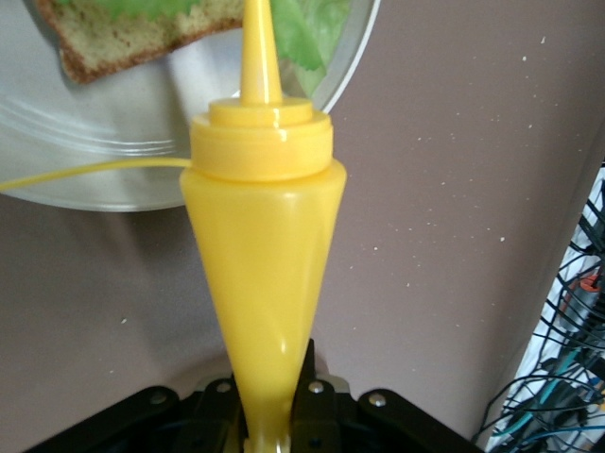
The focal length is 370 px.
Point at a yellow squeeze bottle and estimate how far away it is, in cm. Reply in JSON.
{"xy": [263, 181], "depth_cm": 8.6}
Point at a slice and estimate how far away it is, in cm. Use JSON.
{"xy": [99, 44], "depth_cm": 12.6}
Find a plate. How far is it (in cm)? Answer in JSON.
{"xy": [60, 123], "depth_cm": 14.3}
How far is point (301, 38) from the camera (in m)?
0.16
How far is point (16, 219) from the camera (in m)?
0.16
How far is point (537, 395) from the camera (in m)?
0.67
